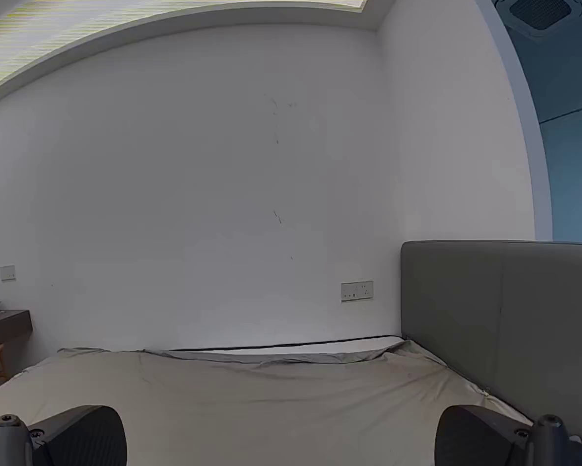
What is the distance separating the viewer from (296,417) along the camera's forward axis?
0.70 m

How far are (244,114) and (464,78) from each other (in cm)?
103.1

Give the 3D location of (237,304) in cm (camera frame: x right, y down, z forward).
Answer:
(-26.7, 35.1, 134.0)

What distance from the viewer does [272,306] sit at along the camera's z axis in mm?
1357

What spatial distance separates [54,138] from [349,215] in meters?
1.80

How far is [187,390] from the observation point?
34.30 inches

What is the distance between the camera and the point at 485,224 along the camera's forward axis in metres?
0.85

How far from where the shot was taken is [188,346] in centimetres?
130.6

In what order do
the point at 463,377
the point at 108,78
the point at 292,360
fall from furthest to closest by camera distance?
the point at 108,78, the point at 292,360, the point at 463,377

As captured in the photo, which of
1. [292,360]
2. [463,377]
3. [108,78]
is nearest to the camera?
[463,377]

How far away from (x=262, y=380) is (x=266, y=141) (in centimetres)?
111.1

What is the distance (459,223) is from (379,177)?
1.742 feet

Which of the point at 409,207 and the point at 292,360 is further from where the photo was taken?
the point at 409,207

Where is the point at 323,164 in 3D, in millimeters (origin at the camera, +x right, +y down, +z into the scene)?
(165, -349, 1408)

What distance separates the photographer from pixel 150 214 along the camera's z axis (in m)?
1.31

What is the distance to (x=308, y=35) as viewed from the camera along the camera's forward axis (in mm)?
1440

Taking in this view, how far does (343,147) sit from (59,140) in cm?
165.9

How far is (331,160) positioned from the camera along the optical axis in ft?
4.64

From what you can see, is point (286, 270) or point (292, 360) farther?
point (286, 270)

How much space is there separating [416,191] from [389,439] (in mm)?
1150

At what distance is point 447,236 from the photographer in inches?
43.13

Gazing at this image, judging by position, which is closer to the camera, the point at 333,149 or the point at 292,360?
the point at 292,360

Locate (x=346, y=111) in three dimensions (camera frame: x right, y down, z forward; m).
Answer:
(0.301, -0.664, 1.433)
